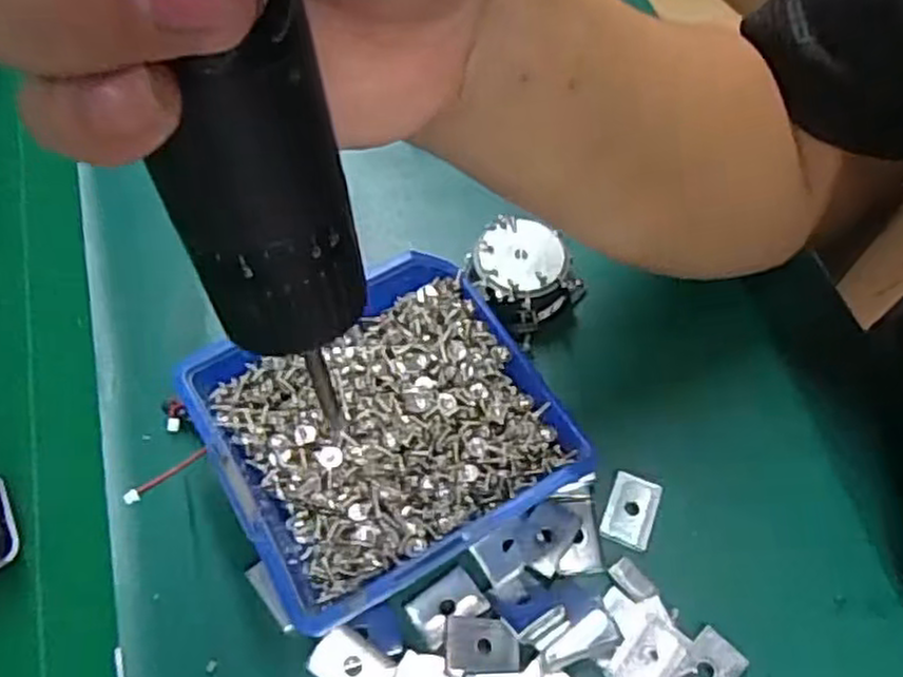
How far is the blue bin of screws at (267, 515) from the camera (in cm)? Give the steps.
Opposite edges: (232, 508), (525, 355)
True span ≈ 13.0 cm
Span in the image = √((525 - 232)² + (508 - 355)²) = 331 px
Focal length ≈ 770 px
Distance = focal length × true span / span in the image = 770 × 13.0 / 331 = 30.2 cm
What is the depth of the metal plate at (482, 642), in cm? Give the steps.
Opposite edges: (444, 646), (519, 646)
True span ≈ 2.8 cm
Span in the image = 519 - 444 = 75 px
Distance = focal length × true span / span in the image = 770 × 2.8 / 75 = 28.7 cm
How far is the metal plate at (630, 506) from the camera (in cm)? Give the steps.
Opposite edges: (643, 478), (620, 544)
True span ≈ 2.9 cm
Span in the image = √((643 - 620)² + (544 - 478)²) = 70 px
Distance = focal length × true span / span in the image = 770 × 2.9 / 70 = 31.9 cm
